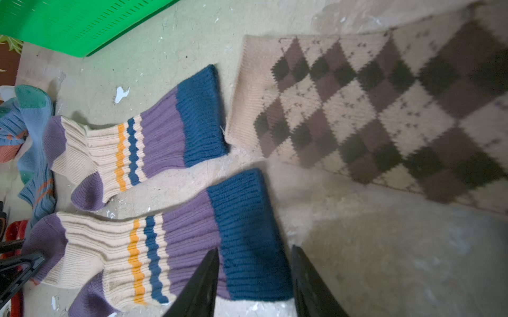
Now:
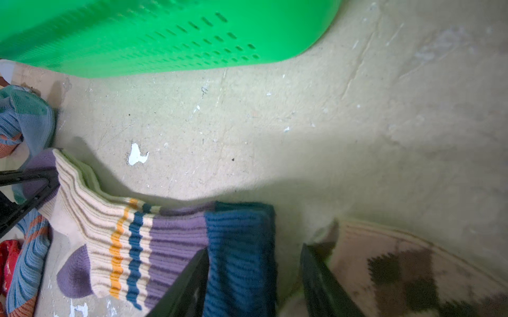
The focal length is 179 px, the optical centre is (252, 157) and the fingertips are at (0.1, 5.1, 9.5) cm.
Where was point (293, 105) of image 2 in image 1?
[219, 3]
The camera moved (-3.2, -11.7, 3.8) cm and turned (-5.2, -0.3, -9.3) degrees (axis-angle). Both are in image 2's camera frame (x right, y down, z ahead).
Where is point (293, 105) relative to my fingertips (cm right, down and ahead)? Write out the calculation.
In image 1: (219, 3)
Lens distortion: small, but non-square pixels can throw off triangulation
Depth by eye ≈ 11.2 cm
Right of the camera ≈ 2.6 cm
Down from the camera ≈ -3.1 cm
From the fingertips = (right, down, depth) - fingertips = (2.6, -3.1, 11.2) - (0.1, 5.1, 9.5) = (2.5, -8.2, 1.7) cm
Would the fingertips close on that exact spot? no
